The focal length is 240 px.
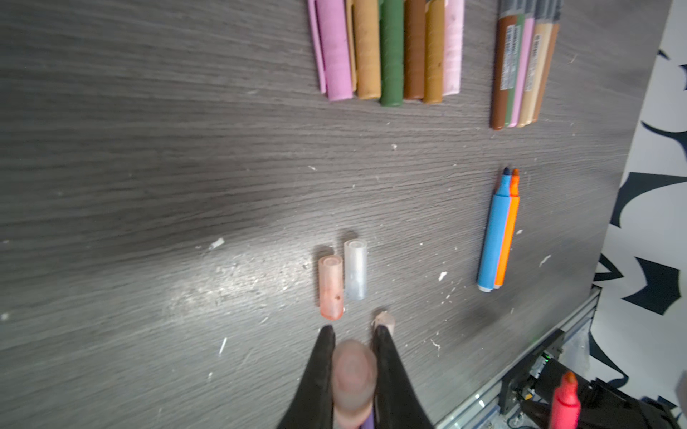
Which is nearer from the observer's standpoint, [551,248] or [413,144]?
[413,144]

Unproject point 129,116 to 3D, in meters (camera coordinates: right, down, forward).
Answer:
(-0.089, -0.033, 0.095)

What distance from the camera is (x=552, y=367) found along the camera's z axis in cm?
38.7

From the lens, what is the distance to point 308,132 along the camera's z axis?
5.26 inches

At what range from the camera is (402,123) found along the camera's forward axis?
6.51 inches

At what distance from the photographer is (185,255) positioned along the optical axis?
11.6 centimetres

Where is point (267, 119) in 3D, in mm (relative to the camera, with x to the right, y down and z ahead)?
(-43, -41, 121)

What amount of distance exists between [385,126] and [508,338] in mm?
361

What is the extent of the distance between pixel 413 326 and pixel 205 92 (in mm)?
227

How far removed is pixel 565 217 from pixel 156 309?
48.2 cm

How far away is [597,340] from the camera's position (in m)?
0.589

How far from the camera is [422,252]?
0.206m

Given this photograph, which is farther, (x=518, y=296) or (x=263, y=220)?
(x=518, y=296)

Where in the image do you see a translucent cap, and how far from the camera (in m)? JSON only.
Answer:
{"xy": [353, 374], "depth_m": 0.068}

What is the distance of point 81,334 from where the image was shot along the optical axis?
0.102 m

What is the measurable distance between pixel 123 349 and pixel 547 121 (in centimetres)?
39.4

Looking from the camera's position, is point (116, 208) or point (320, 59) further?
point (320, 59)

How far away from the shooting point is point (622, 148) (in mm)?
435
